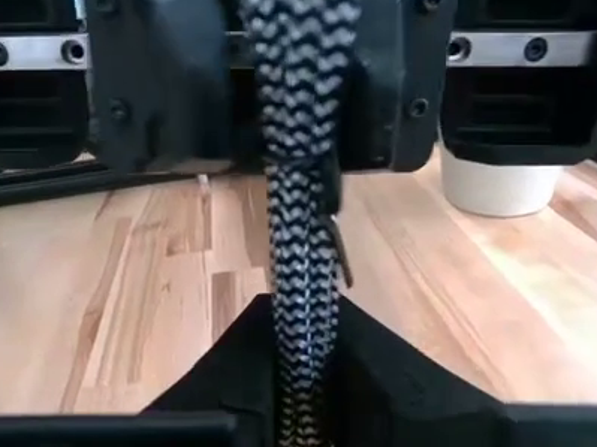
Q: In this image, which is closer: the spot at pixel (370, 85) or the spot at pixel (525, 375)?
A: The spot at pixel (370, 85)
Q: The spot at pixel (578, 232) vs the spot at pixel (18, 156): is the first one farther from the camera? (yes/no)
A: Yes
Q: What's the distance from my viewpoint to the spot at pixel (57, 142), in centimeters?
A: 10.5 centimeters
Q: Distance between the spot at pixel (133, 157) and the spot at pixel (370, 85) please
Use centimeters.
A: 4.1 centimeters
Q: Give me the depth of the spot at pixel (133, 157). Use centimeters.
A: 8.1 centimeters
Q: Let me check the distance from the spot at pixel (57, 142) to the spot at pixel (525, 375). Use centimeters.
A: 28.2 centimeters
